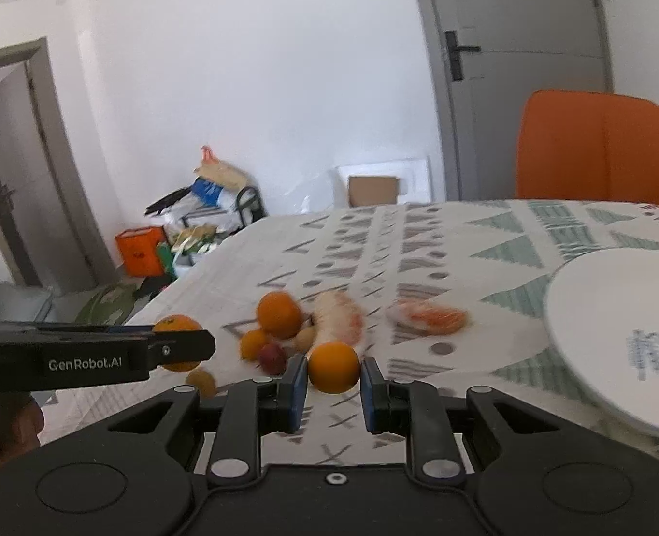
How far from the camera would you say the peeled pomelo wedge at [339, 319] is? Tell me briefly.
Its depth is about 273 millimetres.
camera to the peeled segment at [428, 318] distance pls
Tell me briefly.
Roughly 270 millimetres.
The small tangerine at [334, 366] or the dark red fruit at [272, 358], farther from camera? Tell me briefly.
That's the dark red fruit.
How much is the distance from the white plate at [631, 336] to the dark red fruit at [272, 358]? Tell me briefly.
Straight line: 282 millimetres.
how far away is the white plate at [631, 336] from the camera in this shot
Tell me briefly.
Close to 201 millimetres.
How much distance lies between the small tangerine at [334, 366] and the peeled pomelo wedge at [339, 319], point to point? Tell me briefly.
About 152 millimetres.
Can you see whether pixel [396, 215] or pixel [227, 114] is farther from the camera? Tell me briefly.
Pixel [227, 114], I'd say.
